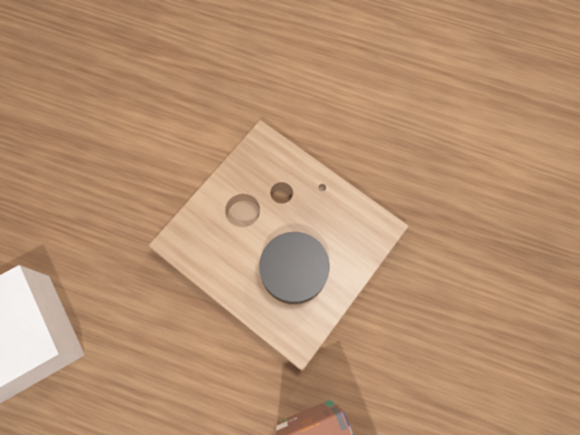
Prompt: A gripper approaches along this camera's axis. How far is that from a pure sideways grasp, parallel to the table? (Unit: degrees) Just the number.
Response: 73

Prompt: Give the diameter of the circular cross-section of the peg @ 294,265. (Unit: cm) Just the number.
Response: 4.7

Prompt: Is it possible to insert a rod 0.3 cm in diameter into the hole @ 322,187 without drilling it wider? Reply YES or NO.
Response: YES

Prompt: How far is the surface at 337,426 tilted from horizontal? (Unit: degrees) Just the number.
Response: 0

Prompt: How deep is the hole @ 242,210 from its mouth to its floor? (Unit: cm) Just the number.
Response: 1.6

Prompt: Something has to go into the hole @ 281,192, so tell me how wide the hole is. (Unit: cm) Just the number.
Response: 1.7

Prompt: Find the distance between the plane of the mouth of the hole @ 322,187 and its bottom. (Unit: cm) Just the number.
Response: 0.7

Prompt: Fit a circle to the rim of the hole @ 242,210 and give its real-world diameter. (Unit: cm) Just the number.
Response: 2.6

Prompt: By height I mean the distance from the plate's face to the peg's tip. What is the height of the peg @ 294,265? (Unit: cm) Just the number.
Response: 1.7

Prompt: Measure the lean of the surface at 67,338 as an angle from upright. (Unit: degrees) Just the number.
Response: 0

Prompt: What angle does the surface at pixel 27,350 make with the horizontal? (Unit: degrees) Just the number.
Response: 0

